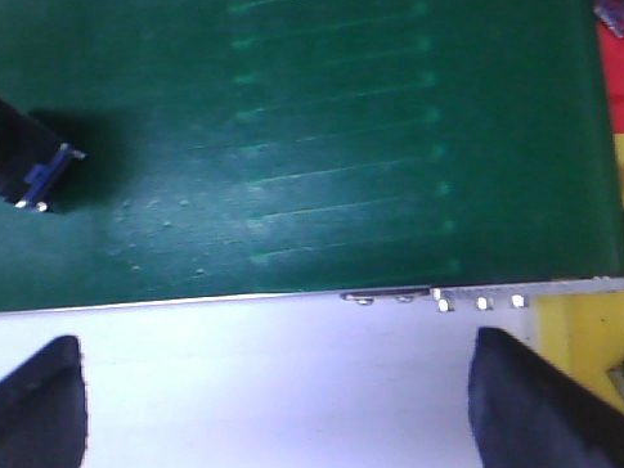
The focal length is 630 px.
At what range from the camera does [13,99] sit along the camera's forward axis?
0.829 feet

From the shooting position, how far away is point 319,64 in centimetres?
25.4

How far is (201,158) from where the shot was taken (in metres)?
0.25

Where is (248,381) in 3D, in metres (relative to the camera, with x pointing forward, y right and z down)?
(0.314, -0.031, 0.072)

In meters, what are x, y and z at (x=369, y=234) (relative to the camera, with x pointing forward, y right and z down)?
(0.248, 0.022, 0.000)

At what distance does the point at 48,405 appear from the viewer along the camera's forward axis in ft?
0.31

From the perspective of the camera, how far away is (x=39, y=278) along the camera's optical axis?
24.8 centimetres

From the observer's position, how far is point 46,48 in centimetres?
25.4

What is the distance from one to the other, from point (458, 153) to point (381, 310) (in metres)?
0.10

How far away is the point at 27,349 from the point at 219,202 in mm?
145

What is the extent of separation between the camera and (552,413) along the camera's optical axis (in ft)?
0.29

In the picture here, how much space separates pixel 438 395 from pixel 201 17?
0.20 meters

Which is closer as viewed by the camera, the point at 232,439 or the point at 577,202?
the point at 577,202

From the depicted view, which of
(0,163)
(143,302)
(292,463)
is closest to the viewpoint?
(0,163)

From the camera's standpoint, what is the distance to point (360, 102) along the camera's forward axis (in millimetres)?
252

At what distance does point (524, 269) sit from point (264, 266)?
0.325 ft

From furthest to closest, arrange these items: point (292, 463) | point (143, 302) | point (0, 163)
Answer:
point (292, 463), point (143, 302), point (0, 163)

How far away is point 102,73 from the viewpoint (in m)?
0.25

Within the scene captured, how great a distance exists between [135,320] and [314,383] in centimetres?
9.5

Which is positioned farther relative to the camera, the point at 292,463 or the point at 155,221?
the point at 292,463

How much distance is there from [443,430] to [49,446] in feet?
0.81

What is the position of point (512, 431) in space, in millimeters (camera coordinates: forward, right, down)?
(102, 31, 30)
